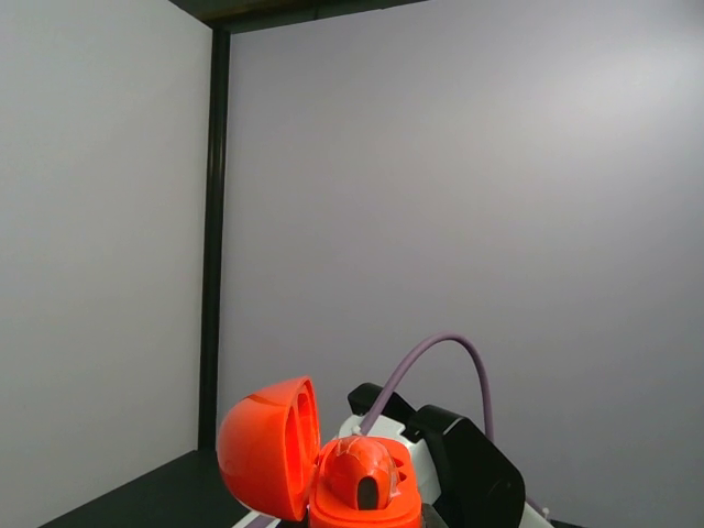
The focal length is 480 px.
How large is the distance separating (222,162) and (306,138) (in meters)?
0.214

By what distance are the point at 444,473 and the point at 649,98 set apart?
2.373 ft

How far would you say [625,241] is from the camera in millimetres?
754

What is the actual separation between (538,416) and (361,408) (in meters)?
0.604

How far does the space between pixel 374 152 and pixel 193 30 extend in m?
0.474

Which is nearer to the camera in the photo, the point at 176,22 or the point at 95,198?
the point at 95,198

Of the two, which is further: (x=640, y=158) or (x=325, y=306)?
(x=325, y=306)

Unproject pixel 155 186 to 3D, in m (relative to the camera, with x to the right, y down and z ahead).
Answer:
(-0.386, -0.152, 0.949)

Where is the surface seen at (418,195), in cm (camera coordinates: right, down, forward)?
(12.6, -12.9, 89.9)

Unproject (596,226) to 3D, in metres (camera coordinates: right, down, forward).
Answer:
(0.401, -0.062, 0.771)

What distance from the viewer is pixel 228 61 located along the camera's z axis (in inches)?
42.40

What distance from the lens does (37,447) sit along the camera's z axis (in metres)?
0.769

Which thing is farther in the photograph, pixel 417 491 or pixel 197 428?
pixel 197 428

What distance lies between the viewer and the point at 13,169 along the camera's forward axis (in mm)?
709

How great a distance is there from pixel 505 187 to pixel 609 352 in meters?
0.324

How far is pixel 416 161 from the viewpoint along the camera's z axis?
0.900 meters

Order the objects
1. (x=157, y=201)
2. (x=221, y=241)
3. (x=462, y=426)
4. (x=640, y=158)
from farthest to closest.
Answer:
(x=221, y=241)
(x=157, y=201)
(x=640, y=158)
(x=462, y=426)

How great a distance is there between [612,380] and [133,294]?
863mm

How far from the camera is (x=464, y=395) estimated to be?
2.833 feet

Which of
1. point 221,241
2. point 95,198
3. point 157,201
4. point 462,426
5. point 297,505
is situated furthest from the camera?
point 221,241

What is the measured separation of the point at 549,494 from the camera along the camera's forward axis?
80.4cm

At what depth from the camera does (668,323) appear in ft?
2.394

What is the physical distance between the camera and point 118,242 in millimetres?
880
